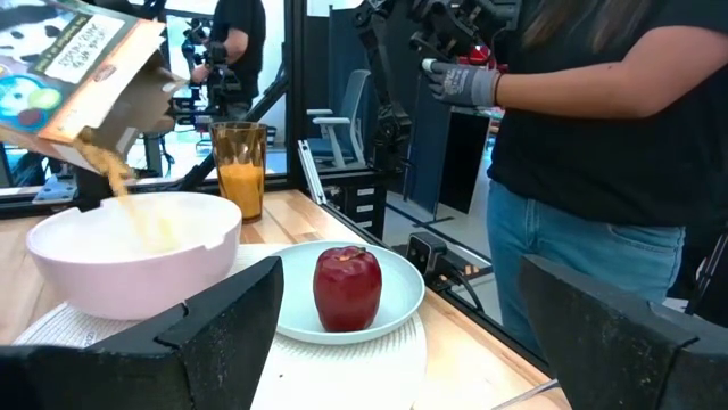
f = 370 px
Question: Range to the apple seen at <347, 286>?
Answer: roughly 32.5 cm

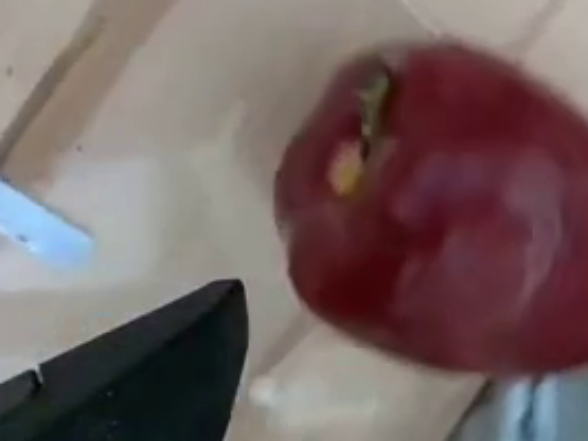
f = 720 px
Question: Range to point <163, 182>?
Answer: roughly 17.3 cm

